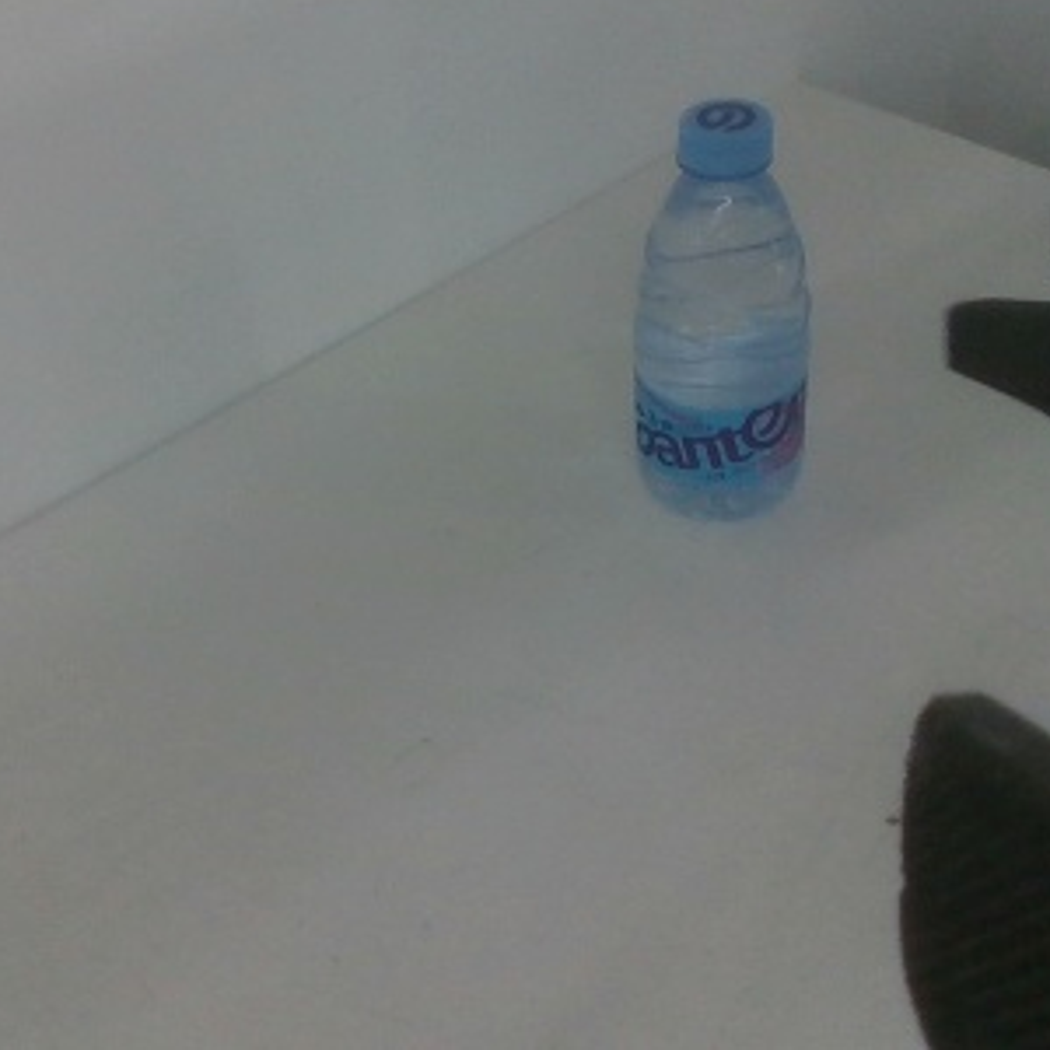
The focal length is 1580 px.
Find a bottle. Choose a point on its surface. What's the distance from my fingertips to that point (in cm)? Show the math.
Where the fingertips would meet: at (438, 808), depth ≈ 11.9 cm
Bottle: at (726, 257), depth ≈ 54.2 cm
Ahead = object depth - fingertip depth = 54.2 - 11.9 = 42.3 cm
Right of the fingertips ≈ 11.2 cm
Down from the fingertips ≈ -8.7 cm
Distance = √(ahead² + right² + down²) = √(42.3² + 11.2² + (-8.7)²) = 44.6 cm
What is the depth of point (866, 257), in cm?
73.7
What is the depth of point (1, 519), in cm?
67.0
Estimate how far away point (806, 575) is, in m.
0.589
